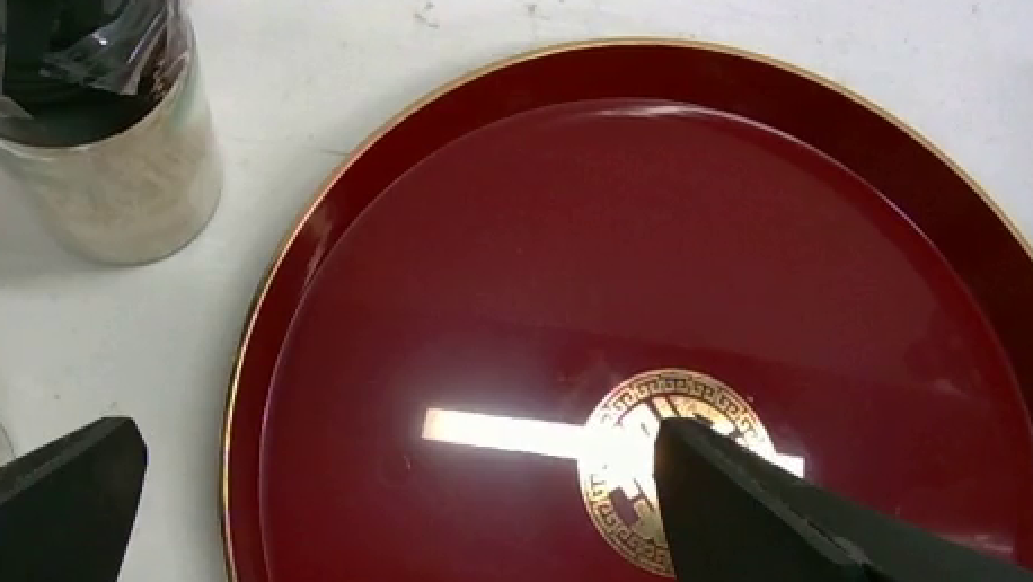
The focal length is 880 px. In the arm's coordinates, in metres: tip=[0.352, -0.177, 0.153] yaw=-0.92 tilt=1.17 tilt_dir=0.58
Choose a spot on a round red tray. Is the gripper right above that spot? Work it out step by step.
Round red tray: pixel (603, 240)
Where the gripper would land: (339, 515)
Error right in the image ≈ 0.092 m
Error up in the image ≈ 0.097 m
Image right, in the arm's axes = (cos(yaw), sin(yaw)) = (cos(-0.92), sin(-0.92)) = (0.606, -0.796)
Image up, in the arm's axes = (-sin(yaw), cos(yaw)) = (0.796, 0.606)
Move = error right × image right + error up × image up = 0.092 × (0.606, -0.796) + 0.097 × (0.796, 0.606) = (0.133, -0.014) m
Goal = tip + move = (0.352, -0.177) + (0.133, -0.014) = (0.485, -0.191) m
Distance to move = √(0.133² + (-0.014)²) = 0.134 m
Lined up (within 0.02 m)? 0.134 ≥ 0.02, so no
